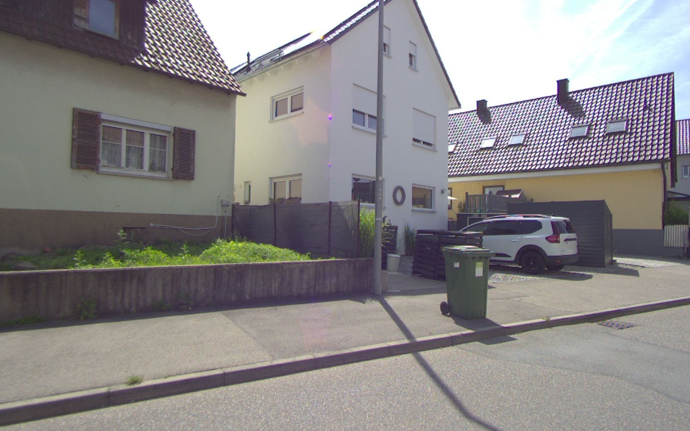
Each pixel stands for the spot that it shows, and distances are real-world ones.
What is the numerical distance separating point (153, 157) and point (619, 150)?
18446 mm

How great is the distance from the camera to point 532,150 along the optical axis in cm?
2090

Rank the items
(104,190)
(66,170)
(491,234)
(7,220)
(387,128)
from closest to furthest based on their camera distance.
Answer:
(7,220)
(66,170)
(104,190)
(491,234)
(387,128)

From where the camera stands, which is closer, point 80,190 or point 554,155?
point 80,190

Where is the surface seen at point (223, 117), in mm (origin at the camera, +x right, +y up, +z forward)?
(-3566, 2747, 11681)

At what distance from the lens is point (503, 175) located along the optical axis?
21672mm

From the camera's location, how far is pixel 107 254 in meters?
7.59

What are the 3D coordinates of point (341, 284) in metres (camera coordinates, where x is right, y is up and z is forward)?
(-0.08, -1.31, 8.05)

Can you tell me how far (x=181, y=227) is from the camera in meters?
10.7

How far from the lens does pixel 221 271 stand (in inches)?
269

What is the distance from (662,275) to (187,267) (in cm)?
1202

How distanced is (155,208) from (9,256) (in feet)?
10.5

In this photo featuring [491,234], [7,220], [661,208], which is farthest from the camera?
[661,208]

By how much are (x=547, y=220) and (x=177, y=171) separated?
10.4 m

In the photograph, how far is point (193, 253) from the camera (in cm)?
858

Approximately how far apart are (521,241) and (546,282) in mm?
2412

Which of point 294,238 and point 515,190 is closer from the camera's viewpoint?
point 294,238

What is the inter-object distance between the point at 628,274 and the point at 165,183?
40.9 feet

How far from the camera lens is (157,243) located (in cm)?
999

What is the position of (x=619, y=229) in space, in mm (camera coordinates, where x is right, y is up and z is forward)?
(12126, -584, 18418)

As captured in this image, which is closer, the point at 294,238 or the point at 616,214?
the point at 294,238

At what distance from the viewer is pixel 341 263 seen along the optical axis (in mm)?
7989

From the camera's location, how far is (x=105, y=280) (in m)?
5.95
